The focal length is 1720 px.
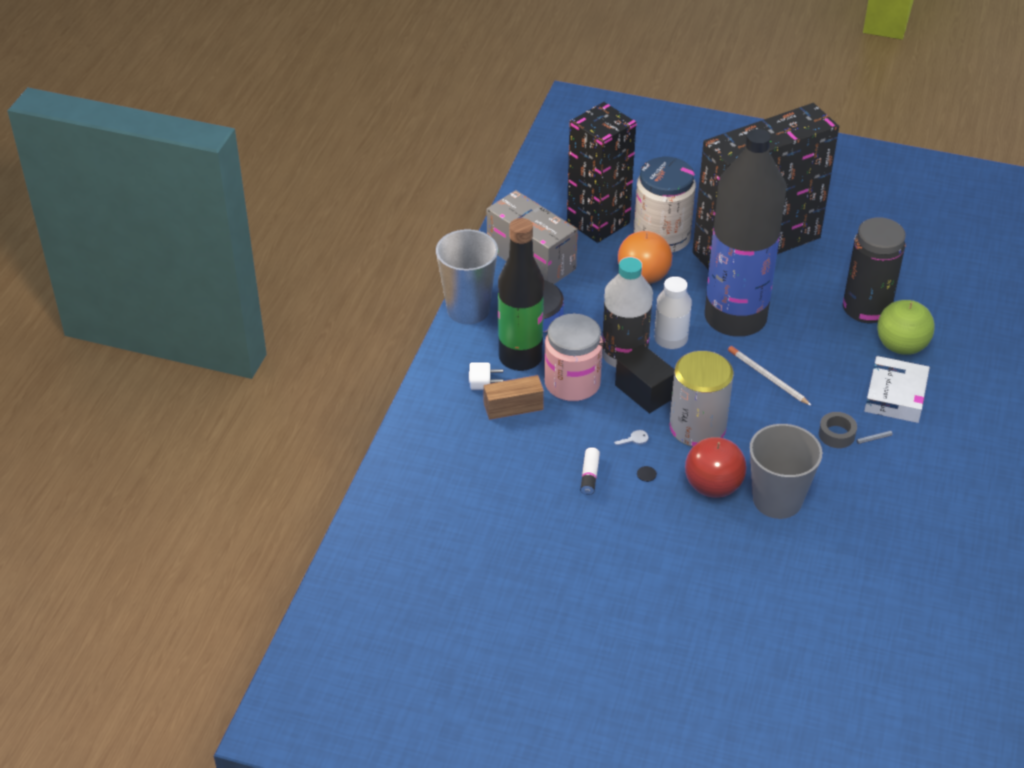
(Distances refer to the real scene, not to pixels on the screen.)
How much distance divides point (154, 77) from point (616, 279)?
2378 millimetres

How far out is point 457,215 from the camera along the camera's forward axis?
3930mm

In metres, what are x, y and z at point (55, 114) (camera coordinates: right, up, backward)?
(-0.852, 0.503, -3.214)

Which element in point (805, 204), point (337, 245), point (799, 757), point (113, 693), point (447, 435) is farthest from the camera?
point (337, 245)

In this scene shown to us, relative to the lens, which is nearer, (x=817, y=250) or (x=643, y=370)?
(x=643, y=370)

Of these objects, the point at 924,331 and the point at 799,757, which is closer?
the point at 799,757

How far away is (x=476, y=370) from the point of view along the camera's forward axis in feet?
7.543

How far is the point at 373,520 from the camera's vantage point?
2.146m

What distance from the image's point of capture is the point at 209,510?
331.0 centimetres

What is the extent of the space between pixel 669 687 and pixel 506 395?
18.56 inches

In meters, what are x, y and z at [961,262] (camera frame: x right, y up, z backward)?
(0.649, 0.175, -2.487)

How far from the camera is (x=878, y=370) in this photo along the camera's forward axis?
2.294 metres

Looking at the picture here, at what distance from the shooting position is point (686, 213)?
8.054 feet

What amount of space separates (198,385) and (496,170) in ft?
3.069

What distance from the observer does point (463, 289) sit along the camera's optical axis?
2338mm

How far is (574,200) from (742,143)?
0.279m

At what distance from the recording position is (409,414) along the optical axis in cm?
227.4
